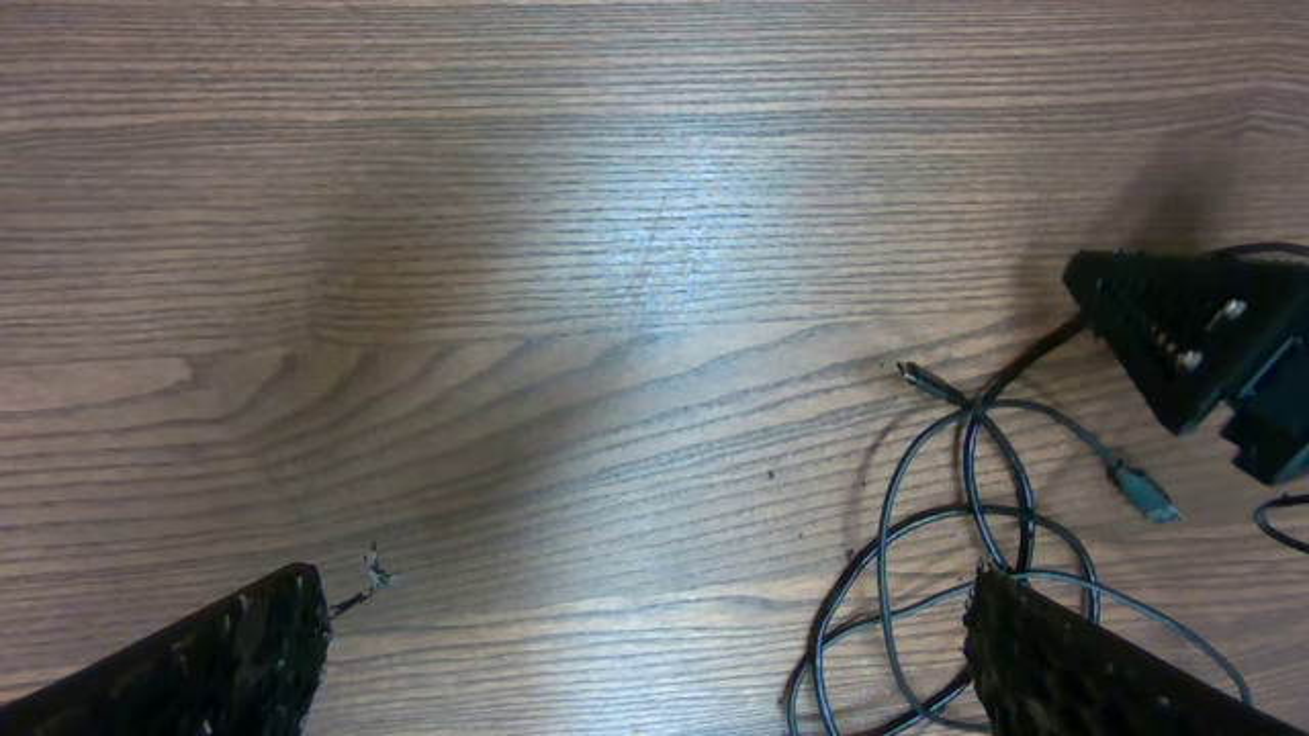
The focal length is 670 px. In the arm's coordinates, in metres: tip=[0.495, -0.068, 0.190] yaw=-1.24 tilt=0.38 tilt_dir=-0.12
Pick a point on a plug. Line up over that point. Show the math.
Plug: pixel (1138, 487)
Where the gripper would land: (576, 397)
Offset right in the picture: about 0.276 m
Offset up in the picture: about -0.049 m
Picture right, in the arm's axes = (cos(yaw), sin(yaw)) = (cos(-1.24), sin(-1.24)) = (0.325, -0.946)
Picture up, in the arm's axes = (-sin(yaw), cos(yaw)) = (0.946, 0.325)
Move = offset right * picture right + offset up * picture up = 0.276 * (0.325, -0.946) + (-0.049) * (0.946, 0.325) = (0.043, -0.277) m
New position = tip + move = (0.495, -0.068) + (0.043, -0.277) = (0.538, -0.345) m
Length of the move = sqrt(0.043^2 + (-0.277)^2) = 0.280 m
Lined up before moving (within 0.02 m)? 0.280 >= 0.02, so no
